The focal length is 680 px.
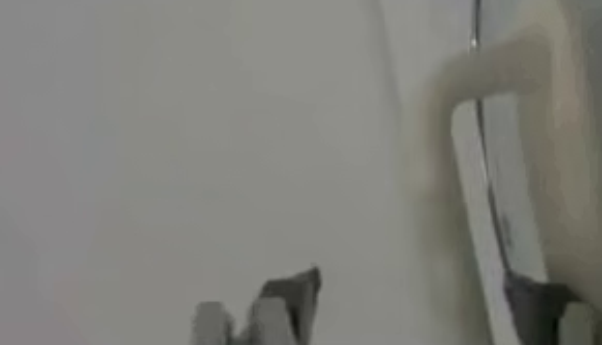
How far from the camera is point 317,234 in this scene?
53.7 cm

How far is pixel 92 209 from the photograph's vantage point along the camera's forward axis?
0.528m

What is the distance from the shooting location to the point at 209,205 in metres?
0.533

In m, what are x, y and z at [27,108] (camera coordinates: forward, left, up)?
(0.526, 0.198, 0.048)

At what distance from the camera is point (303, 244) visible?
21.13 inches

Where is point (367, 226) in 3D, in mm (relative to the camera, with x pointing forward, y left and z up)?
(539, -54, -42)

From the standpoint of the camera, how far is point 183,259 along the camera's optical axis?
531 mm

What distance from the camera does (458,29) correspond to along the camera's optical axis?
359 millimetres

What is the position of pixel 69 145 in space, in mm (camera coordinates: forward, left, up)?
(527, 169, 21)

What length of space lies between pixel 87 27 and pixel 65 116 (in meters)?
0.069

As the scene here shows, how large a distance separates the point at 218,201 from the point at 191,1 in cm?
15.6

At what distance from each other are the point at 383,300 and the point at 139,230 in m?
0.193

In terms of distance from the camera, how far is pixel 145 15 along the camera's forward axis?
20.94 inches

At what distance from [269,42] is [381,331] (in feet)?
0.797

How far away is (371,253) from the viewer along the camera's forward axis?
1.769 ft

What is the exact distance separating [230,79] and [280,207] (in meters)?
0.106

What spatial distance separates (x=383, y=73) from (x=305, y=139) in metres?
0.081

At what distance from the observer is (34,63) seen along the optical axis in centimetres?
52.7
